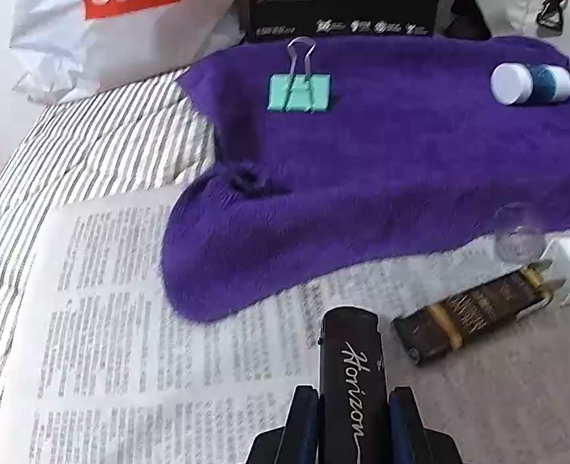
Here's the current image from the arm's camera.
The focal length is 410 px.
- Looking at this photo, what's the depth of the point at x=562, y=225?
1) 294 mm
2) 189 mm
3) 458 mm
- 2
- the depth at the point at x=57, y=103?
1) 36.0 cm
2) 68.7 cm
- 1
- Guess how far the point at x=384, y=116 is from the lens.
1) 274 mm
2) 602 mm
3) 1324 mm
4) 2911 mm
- 1
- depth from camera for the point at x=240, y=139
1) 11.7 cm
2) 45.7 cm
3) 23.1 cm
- 3
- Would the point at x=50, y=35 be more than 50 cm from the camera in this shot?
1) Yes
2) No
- 2
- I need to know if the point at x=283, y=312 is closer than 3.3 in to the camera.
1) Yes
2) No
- 2
